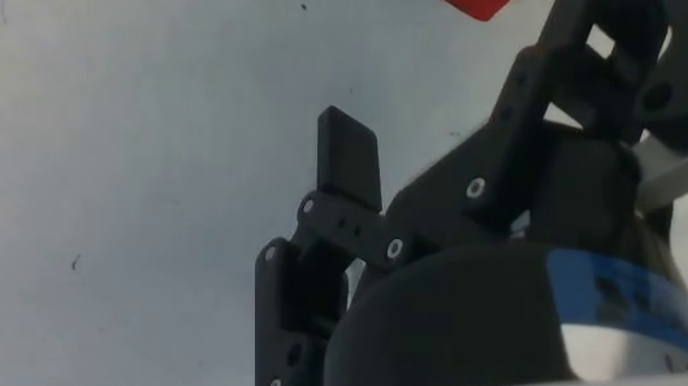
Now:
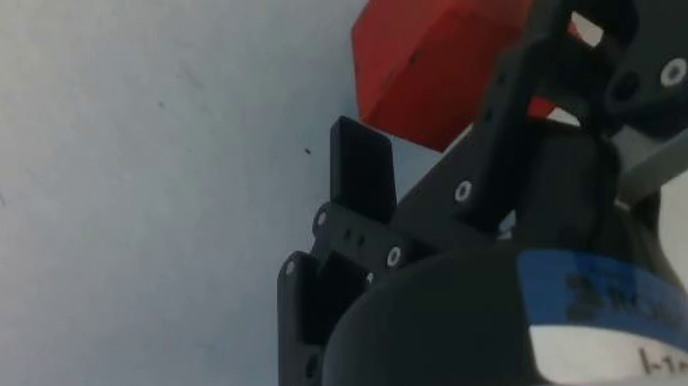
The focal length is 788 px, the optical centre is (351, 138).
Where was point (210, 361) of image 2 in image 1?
[172, 218]
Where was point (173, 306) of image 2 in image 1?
[148, 154]
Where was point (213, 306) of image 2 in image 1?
[187, 159]
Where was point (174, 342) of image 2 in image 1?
[142, 193]
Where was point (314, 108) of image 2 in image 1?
out of view
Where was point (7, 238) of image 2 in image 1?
[0, 60]
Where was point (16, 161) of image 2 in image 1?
out of view
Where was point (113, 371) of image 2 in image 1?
[77, 218]
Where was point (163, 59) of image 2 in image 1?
out of view
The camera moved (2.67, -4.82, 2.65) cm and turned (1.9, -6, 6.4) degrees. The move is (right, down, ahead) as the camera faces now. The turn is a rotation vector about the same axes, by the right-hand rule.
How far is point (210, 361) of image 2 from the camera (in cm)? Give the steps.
In image 1: (172, 218)
Lens distortion: small
With the camera's turn undone = (172, 218) rotated by (-1.9, 6, -6.4) degrees = (268, 258)
Parallax in y = 258 - 361 = -103 px
Pixels from centre = 258 - 138 = 120 px
Depth = (focal length × move down - pixels from centre × move ahead) / parallax = (788 × (-4.82) - 120 × 2.65) / (-103) = (-3798.16 - 318) / (-103) = -4116.16 / (-103) = 40.0 cm
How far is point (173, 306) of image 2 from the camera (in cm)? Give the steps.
In image 1: (148, 154)
Lens distortion: small
With the camera's turn undone = (148, 154) rotated by (-1.9, 6, -6.4) degrees = (238, 197)
Parallax in y = 197 - 306 = -109 px
Pixels from centre = 197 - 138 = 59 px
Depth = (focal length × move down - pixels from centre × move ahead) / parallax = (788 × (-4.82) - 59 × 2.65) / (-109) = (-3798.16 - 156.35) / (-109) = -3954.51 / (-109) = 36.3 cm
